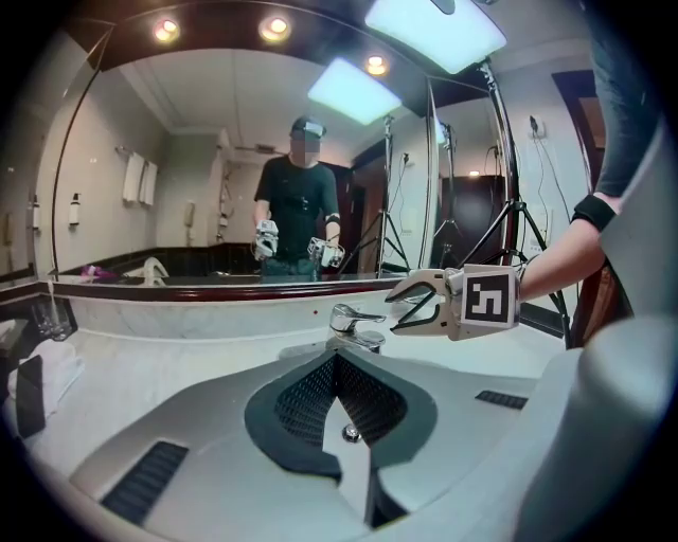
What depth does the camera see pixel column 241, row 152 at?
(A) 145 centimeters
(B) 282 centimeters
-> A
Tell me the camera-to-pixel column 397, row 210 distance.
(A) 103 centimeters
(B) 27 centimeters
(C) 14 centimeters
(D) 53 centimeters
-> A
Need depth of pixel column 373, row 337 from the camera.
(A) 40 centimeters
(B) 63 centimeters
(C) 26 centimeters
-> A
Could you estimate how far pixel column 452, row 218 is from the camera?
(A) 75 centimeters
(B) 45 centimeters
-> A
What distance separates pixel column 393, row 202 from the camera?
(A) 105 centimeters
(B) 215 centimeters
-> A
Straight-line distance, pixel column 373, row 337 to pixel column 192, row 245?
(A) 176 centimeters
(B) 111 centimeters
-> A
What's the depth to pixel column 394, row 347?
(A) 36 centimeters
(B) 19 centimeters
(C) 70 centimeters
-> A
